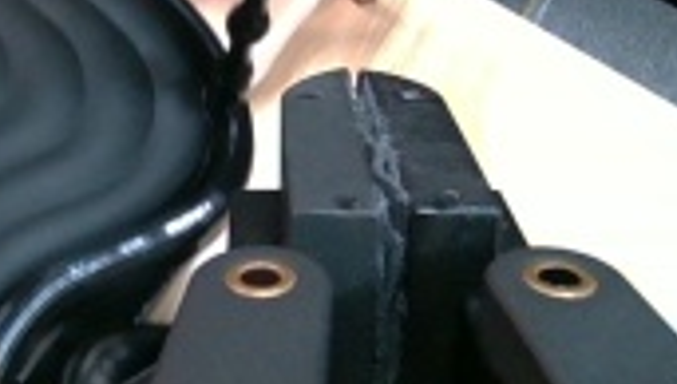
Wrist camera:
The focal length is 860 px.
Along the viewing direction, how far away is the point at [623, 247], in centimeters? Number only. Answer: 50.8
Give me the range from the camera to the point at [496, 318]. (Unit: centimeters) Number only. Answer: 7.5
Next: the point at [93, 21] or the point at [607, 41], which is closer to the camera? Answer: point at [93, 21]
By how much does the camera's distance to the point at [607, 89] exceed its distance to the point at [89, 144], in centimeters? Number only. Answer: 27.2
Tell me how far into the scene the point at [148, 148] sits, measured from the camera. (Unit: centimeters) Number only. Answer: 31.7
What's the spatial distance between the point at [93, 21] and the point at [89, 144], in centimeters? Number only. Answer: 5.1
